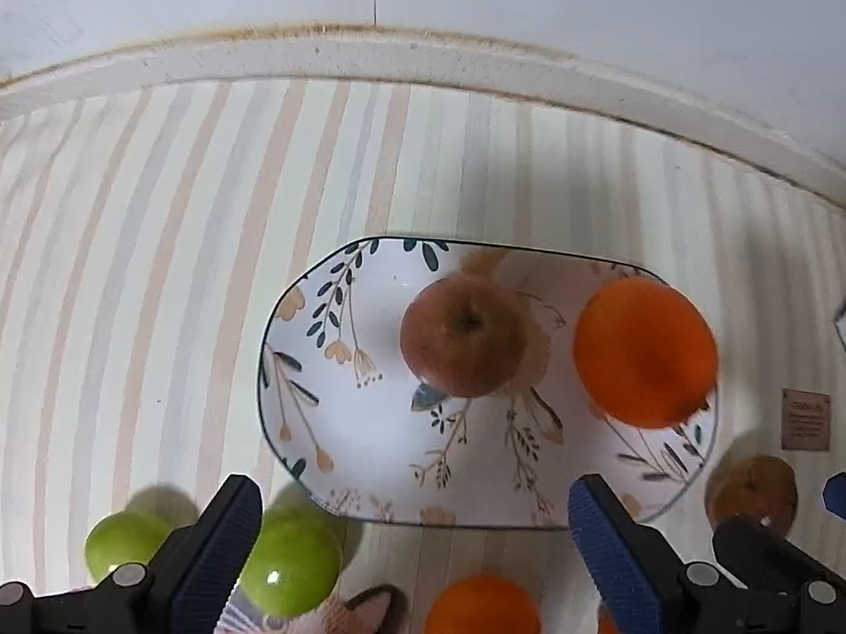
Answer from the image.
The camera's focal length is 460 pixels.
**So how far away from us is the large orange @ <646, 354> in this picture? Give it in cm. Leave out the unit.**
20.8

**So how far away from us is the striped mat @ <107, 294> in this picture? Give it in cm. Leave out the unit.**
27.9

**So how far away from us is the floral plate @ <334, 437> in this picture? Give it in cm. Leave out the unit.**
25.7

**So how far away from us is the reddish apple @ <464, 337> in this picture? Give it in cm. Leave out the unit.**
21.1

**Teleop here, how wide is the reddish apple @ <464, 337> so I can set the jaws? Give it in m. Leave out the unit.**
0.063

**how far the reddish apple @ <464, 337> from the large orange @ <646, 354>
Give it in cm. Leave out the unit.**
9.1

